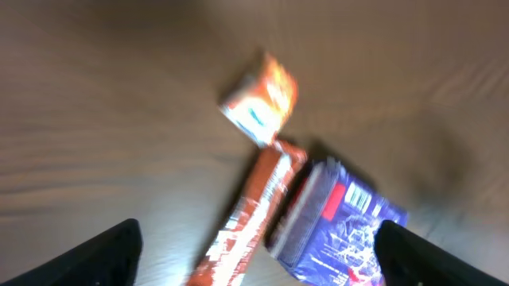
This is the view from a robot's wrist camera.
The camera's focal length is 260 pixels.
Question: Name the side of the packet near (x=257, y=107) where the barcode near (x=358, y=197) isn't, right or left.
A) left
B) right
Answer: A)

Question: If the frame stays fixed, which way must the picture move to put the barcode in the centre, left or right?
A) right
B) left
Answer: B)

